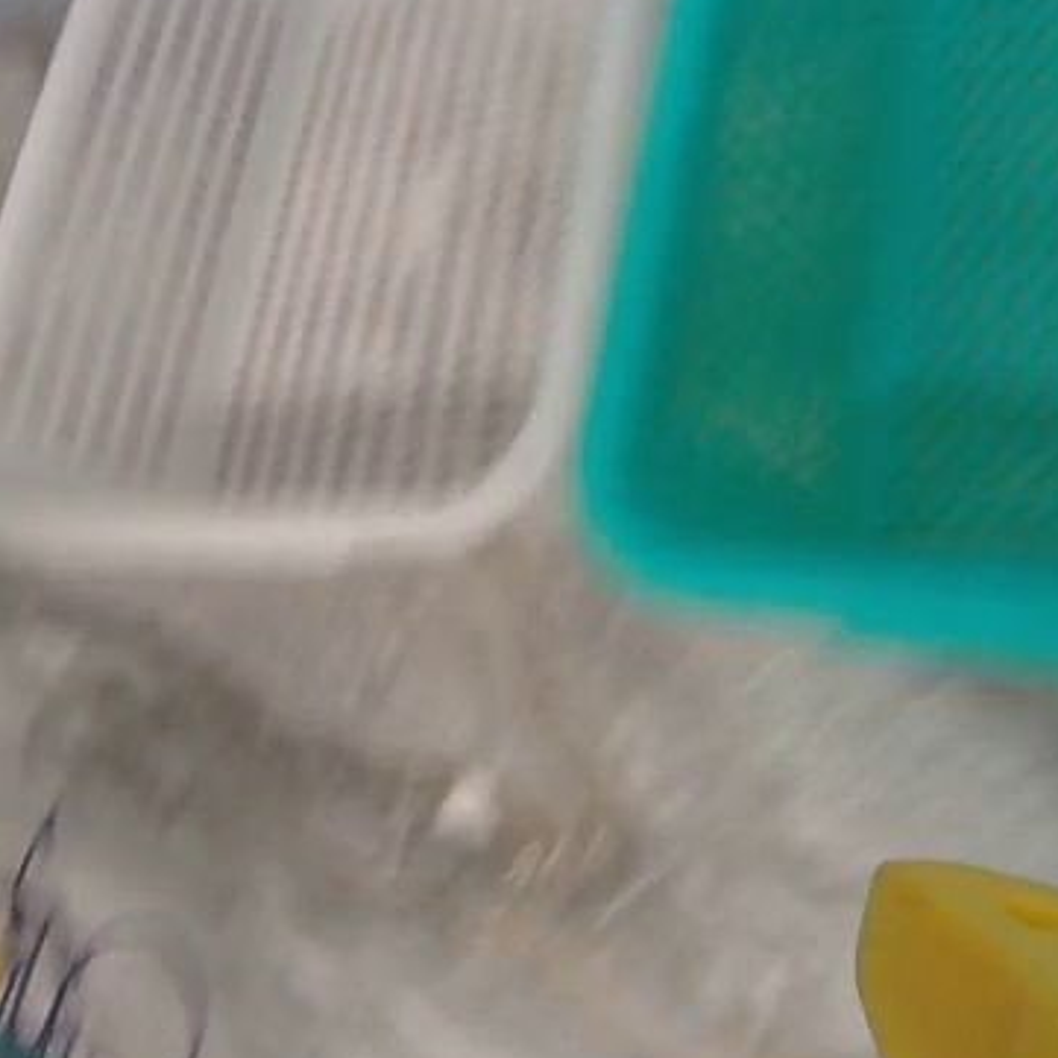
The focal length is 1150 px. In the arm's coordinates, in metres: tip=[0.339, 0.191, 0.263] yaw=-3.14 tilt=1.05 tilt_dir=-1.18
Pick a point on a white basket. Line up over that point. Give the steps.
White basket: pixel (285, 312)
Spot straight below the gripper: (955, 1030)
Error right in the image ≈ -0.198 m
Error up in the image ≈ 0.287 m
Image right, in the arm's axes = (cos(yaw), sin(yaw)) = (cos(-3.14), sin(-3.14)) = (-1.000, -0.002)
Image up, in the arm's axes = (-sin(yaw), cos(yaw)) = (0.002, -1.000)
Move = error right × image right + error up × image up = -0.198 × (-1.000, -0.002) + 0.287 × (0.002, -1.000) = (0.199, -0.287) m
New position = tip + move = (0.339, 0.191) + (0.199, -0.287) = (0.538, -0.096) m
Distance to move = √(0.199² + (-0.287)²) = 0.349 m
Lined up to begin with (within 0.02 m)? 0.349 ≥ 0.02, so no
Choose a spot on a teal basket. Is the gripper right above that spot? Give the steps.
Teal basket: pixel (953, 356)
Spot straight below the gripper: (955, 1030)
Error right in the image ≈ 0.042 m
Error up in the image ≈ 0.174 m
Image right, in the arm's axes = (cos(yaw), sin(yaw)) = (cos(-3.14), sin(-3.14)) = (-1.000, -0.002)
Image up, in the arm's axes = (-sin(yaw), cos(yaw)) = (0.002, -1.000)
Move = error right × image right + error up × image up = 0.042 × (-1.000, -0.002) + 0.174 × (0.002, -1.000) = (-0.042, -0.174) m
New position = tip + move = (0.339, 0.191) + (-0.042, -0.174) = (0.297, 0.017) m
Distance to move = √((-0.042)² + (-0.174)²) = 0.179 m
Lined up (within 0.02 m)? 0.179 ≥ 0.02, so no
